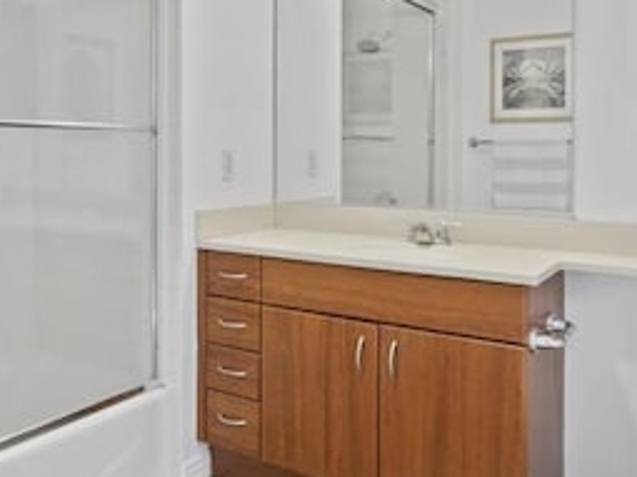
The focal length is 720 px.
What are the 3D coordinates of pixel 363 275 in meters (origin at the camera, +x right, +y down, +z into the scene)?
(0.13, 0.11, 2.24)

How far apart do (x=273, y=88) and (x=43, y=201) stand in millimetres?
1003

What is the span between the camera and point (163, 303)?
2.58 meters

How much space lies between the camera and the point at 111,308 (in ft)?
8.44

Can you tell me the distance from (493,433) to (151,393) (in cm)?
117

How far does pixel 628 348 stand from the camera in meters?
2.31

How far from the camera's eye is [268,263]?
2.43 metres

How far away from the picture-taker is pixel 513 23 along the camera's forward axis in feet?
7.80

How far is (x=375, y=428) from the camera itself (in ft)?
7.41

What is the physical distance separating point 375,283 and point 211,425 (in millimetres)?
863

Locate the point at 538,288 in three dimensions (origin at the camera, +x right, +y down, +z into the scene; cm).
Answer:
(61, 13, 209)

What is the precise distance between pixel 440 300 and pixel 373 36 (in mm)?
1124

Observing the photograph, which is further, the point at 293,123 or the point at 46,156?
the point at 293,123

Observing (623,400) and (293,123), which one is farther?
(293,123)

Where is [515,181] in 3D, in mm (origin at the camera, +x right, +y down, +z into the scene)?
(655, -201, 2450)

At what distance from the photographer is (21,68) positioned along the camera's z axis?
2.31m

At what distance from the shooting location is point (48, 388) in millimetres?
2395

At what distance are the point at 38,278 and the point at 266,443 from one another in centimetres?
97

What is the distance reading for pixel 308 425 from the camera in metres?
2.39

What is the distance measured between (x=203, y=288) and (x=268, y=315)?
29 centimetres
